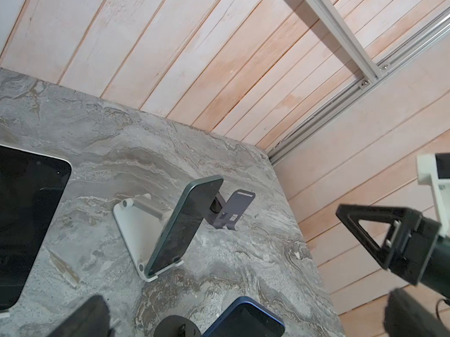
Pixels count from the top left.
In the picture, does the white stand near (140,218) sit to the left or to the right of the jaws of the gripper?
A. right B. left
B.
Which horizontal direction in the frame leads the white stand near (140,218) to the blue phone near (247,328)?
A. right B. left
A.
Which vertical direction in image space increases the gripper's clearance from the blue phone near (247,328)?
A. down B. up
B.
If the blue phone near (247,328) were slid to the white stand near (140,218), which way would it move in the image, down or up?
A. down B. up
B.
